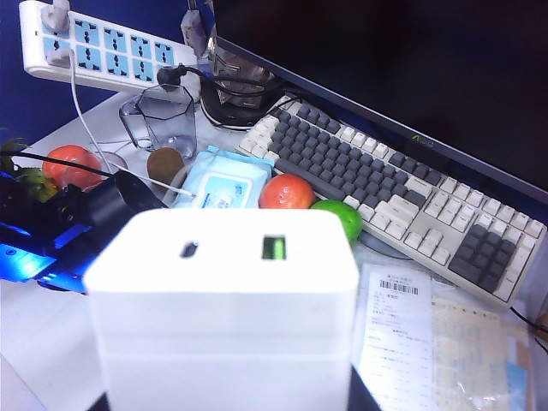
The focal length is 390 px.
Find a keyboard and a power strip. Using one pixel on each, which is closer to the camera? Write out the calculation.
Keyboard: at (459, 231), depth ≈ 53.0 cm
Power strip: at (118, 57), depth ≈ 60.3 cm
Comparison: 53.0 < 60.3
Answer: keyboard
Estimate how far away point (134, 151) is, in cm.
65.3
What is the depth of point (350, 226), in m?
0.496
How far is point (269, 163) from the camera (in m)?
0.595
